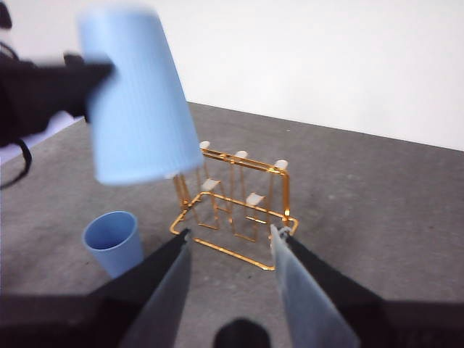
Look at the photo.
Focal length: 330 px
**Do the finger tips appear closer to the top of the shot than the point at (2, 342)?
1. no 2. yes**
2. yes

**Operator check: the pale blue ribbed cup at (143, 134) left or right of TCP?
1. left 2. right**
1. left

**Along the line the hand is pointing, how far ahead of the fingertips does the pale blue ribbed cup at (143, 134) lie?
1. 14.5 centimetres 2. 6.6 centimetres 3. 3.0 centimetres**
1. 14.5 centimetres

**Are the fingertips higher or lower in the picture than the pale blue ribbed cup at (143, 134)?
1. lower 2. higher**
1. lower

